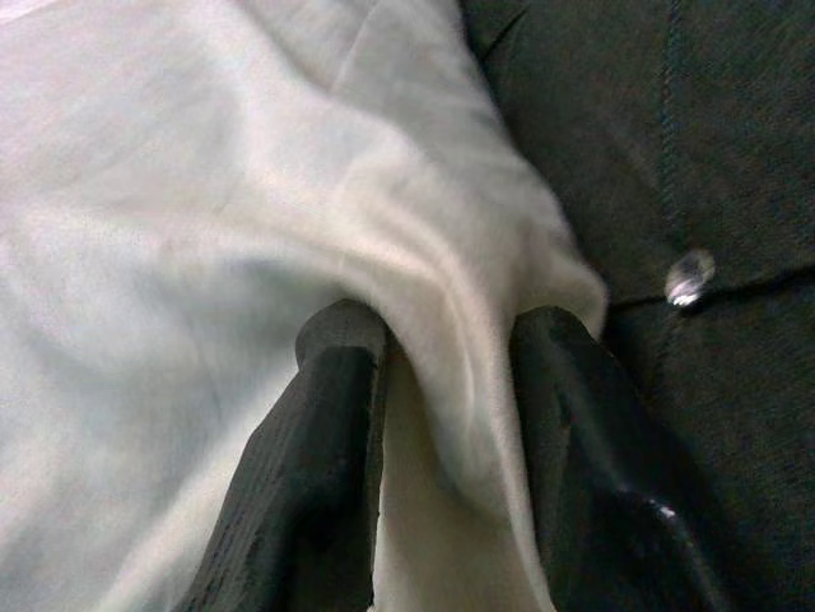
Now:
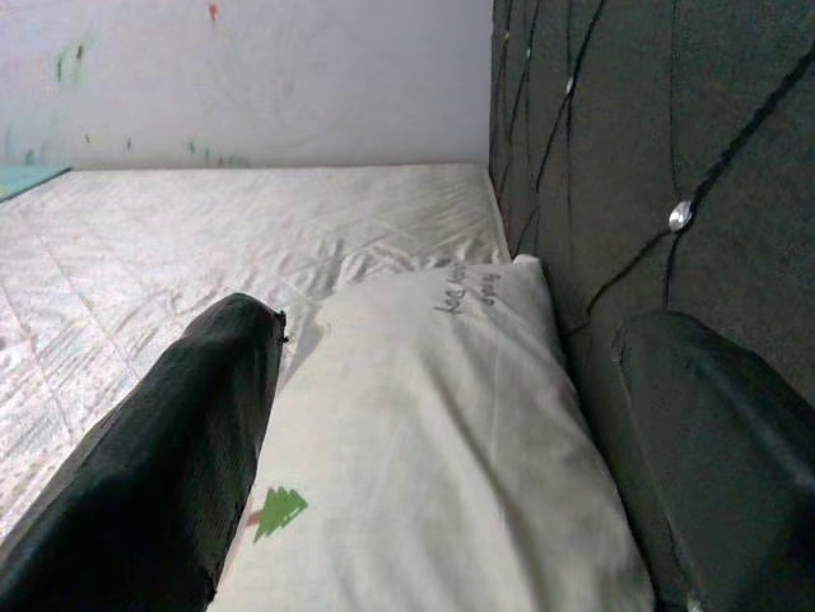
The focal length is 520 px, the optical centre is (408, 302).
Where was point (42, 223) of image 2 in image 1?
out of view
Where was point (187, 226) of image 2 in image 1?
out of view
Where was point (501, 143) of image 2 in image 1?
out of view
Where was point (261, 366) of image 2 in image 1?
on the gripper
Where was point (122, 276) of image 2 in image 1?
out of view
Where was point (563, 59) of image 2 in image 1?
out of view
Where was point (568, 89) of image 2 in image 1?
out of view
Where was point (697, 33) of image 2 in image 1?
out of view
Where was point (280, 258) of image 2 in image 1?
out of view
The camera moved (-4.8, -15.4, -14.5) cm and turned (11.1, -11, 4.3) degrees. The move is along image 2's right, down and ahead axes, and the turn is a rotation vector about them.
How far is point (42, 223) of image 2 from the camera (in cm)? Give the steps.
In image 1: out of view, so can't triangulate
Depth by eye ≈ 116.0 cm
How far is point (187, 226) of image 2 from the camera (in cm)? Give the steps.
In image 1: out of view, so can't triangulate
Depth by eye ≈ 111.1 cm
